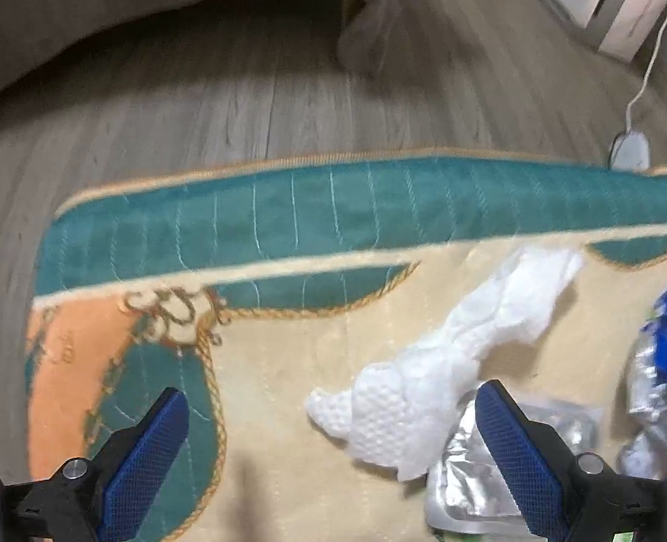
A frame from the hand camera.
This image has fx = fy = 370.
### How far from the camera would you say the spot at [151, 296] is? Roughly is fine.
About 16 cm

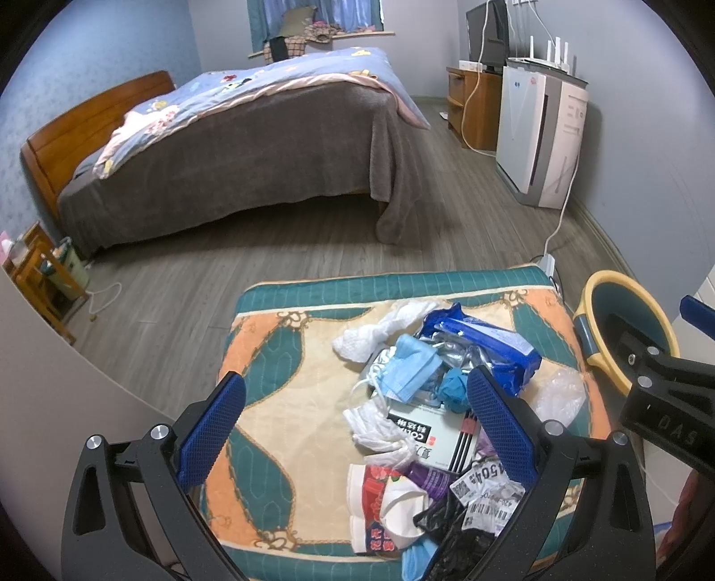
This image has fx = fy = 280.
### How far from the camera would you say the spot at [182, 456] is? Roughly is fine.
About 6 cm

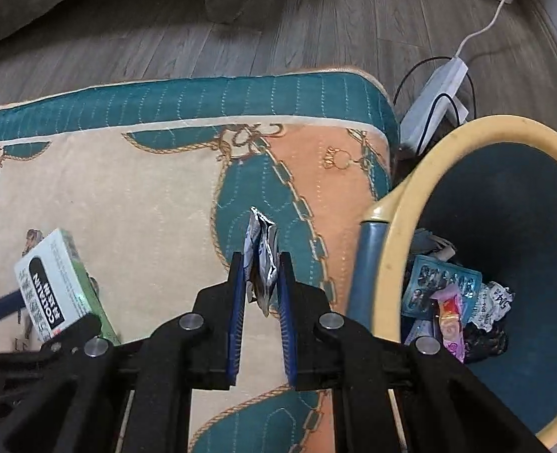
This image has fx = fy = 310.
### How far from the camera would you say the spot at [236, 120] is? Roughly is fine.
About 22 cm

